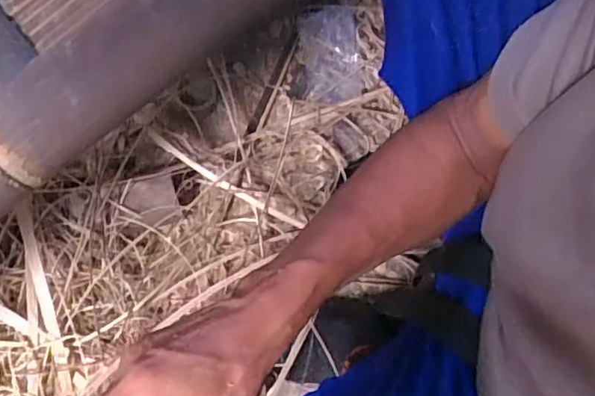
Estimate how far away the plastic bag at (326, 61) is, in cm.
87.0
